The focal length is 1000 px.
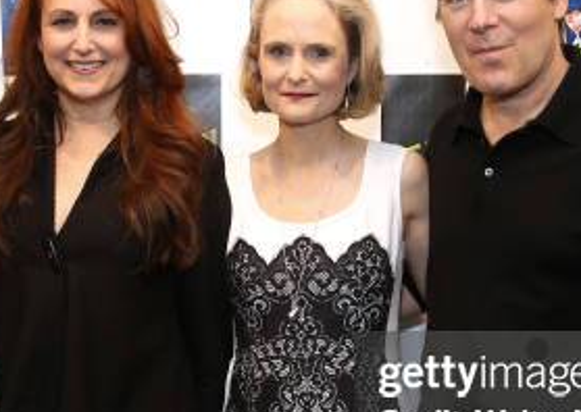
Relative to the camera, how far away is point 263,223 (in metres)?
1.67

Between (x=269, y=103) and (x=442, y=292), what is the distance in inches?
16.8

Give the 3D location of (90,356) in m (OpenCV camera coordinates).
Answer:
(-0.32, 0.24, 1.59)

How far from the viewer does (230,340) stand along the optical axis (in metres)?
1.76

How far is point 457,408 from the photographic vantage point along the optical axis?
5.32 feet

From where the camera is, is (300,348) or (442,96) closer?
(300,348)

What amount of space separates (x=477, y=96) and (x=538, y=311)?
0.38 meters

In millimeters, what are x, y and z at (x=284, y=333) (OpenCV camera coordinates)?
(-10, 206, 1605)

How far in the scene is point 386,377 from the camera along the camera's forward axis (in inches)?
64.6

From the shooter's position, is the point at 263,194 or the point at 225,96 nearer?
the point at 263,194

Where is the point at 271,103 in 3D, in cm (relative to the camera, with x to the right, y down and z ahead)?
(-3, -17, 168)

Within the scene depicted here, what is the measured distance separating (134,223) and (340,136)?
405 mm

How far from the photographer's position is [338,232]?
1638mm

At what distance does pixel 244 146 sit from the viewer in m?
2.26

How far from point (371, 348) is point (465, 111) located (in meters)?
0.41

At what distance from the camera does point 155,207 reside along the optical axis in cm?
161

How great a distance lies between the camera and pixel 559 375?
152 centimetres

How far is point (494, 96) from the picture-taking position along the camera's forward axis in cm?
156

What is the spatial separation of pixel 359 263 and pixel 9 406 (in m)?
0.61

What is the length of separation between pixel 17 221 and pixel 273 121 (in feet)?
2.51

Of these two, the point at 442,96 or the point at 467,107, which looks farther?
the point at 442,96
